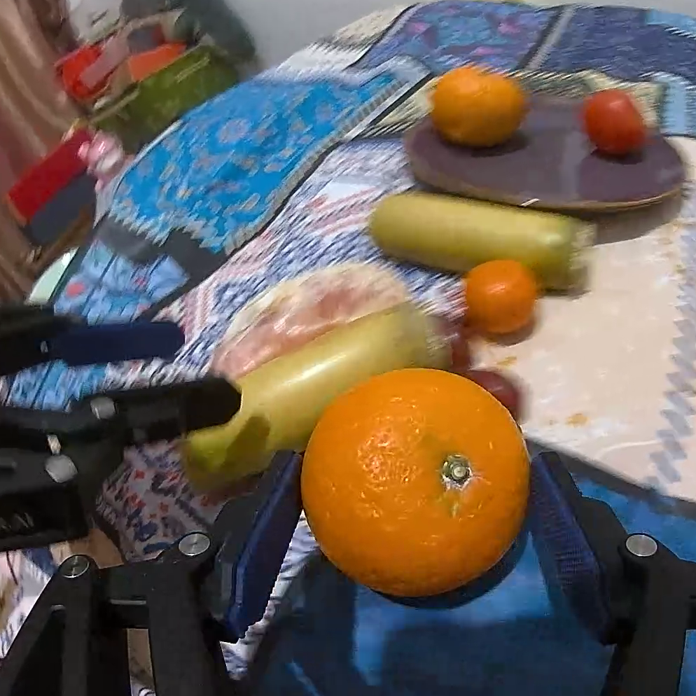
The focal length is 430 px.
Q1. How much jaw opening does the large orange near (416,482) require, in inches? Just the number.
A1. 2.1

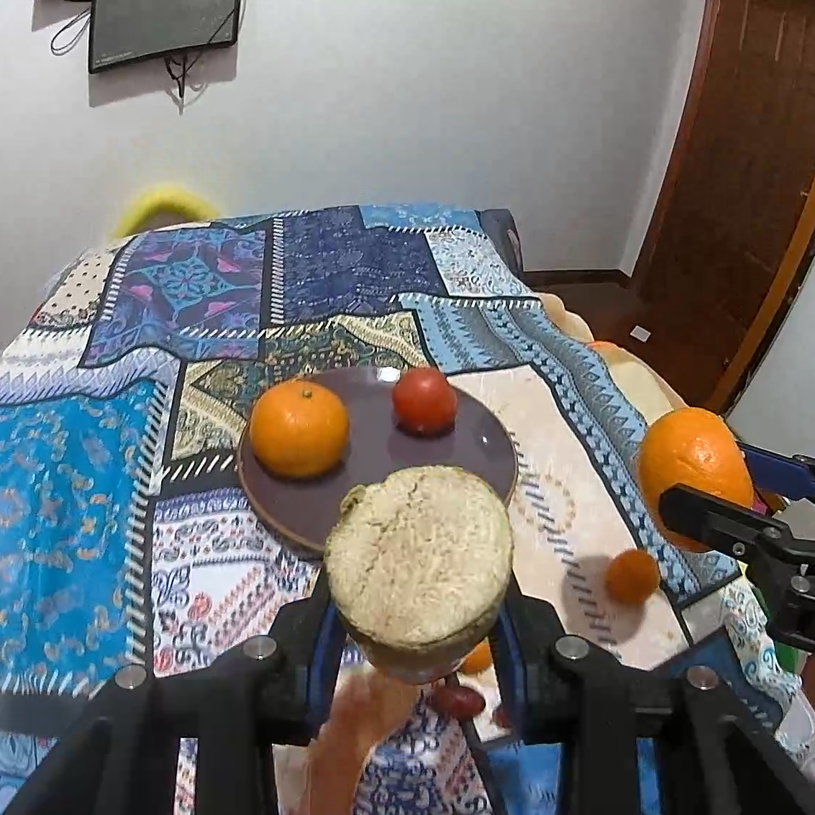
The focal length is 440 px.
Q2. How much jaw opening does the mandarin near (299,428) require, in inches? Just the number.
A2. 2.6

